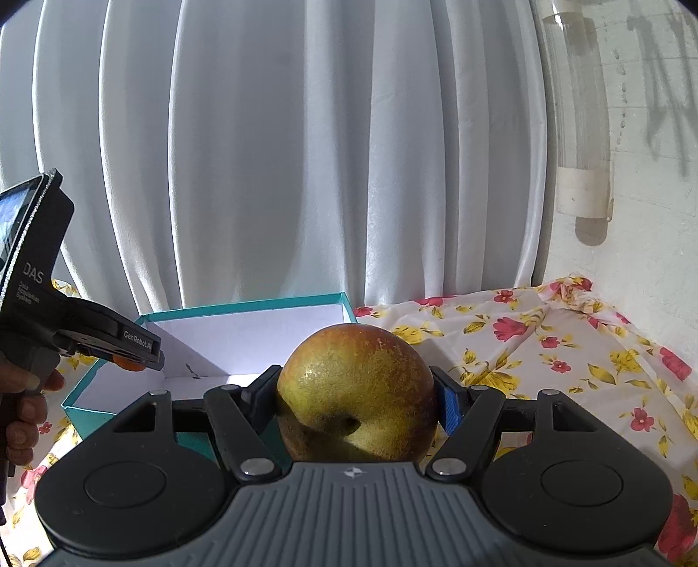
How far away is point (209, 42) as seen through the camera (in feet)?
1.19

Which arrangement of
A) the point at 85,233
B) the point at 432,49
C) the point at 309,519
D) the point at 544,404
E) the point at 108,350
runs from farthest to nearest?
the point at 85,233, the point at 432,49, the point at 108,350, the point at 544,404, the point at 309,519

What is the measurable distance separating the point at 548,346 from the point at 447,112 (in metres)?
0.42

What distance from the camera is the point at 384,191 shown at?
20.68 inches

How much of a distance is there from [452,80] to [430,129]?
0.11m

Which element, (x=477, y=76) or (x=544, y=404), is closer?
(x=544, y=404)

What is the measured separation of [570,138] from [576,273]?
245mm

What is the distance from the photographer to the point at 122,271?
518 millimetres

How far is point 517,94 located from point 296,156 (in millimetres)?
453

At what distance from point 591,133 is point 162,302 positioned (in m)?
0.82

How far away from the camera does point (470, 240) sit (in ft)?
1.92

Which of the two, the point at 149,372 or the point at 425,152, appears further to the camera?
the point at 425,152

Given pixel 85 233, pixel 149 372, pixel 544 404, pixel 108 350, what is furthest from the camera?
pixel 85 233

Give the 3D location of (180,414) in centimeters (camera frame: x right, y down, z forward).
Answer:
(-5.0, 3.5, 8.1)

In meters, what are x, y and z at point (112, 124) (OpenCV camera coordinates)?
(-0.388, -0.273, 0.364)

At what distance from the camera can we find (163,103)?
15.84 inches

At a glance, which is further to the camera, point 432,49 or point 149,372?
point 432,49

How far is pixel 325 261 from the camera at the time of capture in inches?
22.56

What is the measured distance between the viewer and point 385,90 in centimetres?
45.5

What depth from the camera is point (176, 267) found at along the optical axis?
52.1 cm

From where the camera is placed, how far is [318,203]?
1.736ft

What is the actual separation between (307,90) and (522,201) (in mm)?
465

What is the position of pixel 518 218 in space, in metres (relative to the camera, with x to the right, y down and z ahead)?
(0.341, -0.157, 0.600)
